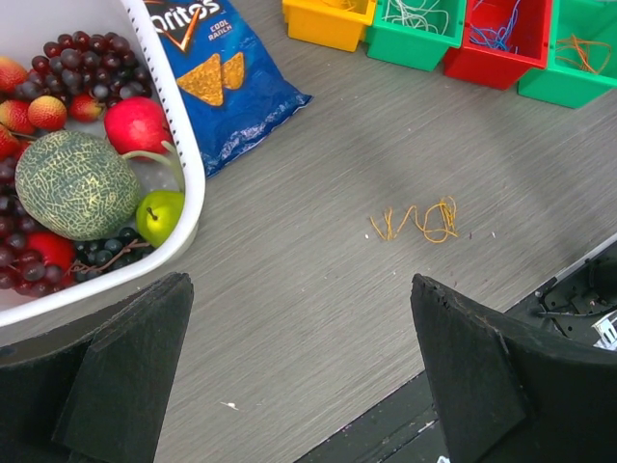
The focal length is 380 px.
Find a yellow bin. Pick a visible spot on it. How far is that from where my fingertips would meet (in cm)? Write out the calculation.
Where the fingertips would meet: pixel (300, 280), depth: about 14.9 cm
Yellow bin: pixel (329, 23), depth: about 50.8 cm
Ahead = object depth - fingertip depth = 50.8 - 14.9 = 35.9 cm
Right of the fingertips: about 3.0 cm
Down from the fingertips: about -30.2 cm
Total distance = sqrt(ahead^2 + right^2 + down^2) = sqrt(35.9^2 + 3.0^2 + (-30.2)^2) = 47.0 cm
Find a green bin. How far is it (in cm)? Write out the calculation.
Pixel: (397, 43)
Opposite edges: (366, 35), (462, 35)
Size in the image = 462 - 366 = 96 px
Actual size: about 12.6 cm
Depth = focal length * actual size / size in the image = 380 * 12.6 / 96 = 49.9 cm
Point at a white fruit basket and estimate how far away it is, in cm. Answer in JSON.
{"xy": [31, 23], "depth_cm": 43.1}
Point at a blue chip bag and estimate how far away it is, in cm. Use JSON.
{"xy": [238, 96], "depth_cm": 50.5}
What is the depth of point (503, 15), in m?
0.56
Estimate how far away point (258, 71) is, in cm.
50.6
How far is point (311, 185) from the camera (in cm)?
52.5
